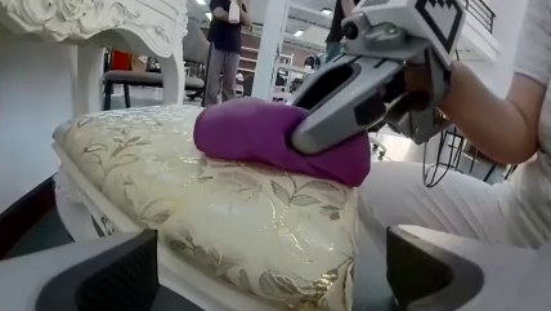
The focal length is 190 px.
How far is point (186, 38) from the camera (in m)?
1.025
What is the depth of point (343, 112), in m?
0.133
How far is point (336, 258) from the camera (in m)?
0.086
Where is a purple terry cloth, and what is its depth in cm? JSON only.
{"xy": [242, 129], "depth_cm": 14.0}
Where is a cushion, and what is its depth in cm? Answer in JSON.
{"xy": [273, 235], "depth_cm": 9.1}
